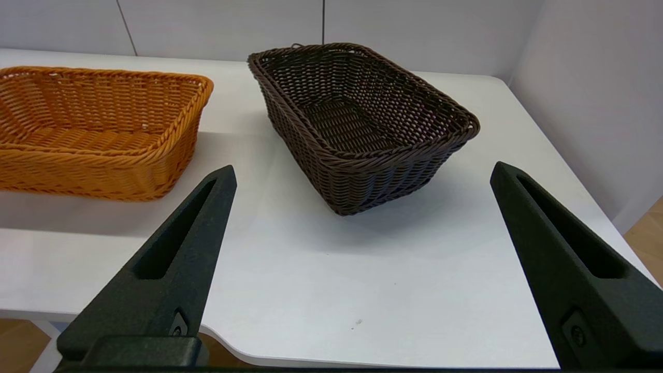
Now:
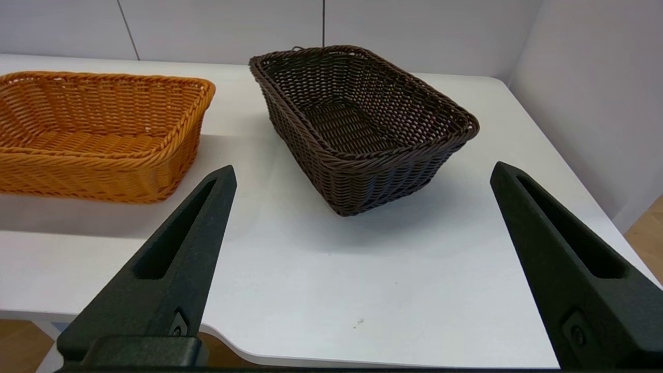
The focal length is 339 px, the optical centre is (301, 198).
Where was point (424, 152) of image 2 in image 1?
[424, 152]
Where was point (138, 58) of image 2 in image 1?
[135, 54]
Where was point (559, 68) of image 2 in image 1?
[559, 67]
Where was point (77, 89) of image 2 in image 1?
[74, 85]
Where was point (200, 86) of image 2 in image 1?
[198, 82]
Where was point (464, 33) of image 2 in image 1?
[464, 32]
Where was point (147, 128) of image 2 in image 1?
[144, 125]
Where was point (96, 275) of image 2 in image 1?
[91, 274]
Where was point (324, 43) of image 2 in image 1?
[324, 41]
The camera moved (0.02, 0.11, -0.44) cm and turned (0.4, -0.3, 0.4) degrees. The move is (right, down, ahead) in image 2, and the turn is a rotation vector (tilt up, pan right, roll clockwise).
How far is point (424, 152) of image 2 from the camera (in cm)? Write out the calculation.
Same point in image 1: (424, 152)
Lens distortion: small
Corrected for the turn = (424, 152) rotated by (-0.4, 0.3, -0.4) degrees = (426, 153)
Shift in x = 426 - 424 = 2 px, too small to triangulate
Estimated depth ≈ 35.5 cm
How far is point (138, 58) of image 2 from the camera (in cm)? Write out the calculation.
Same point in image 1: (135, 54)
Lens distortion: too large to triangulate
Estimated depth ≈ 76.1 cm
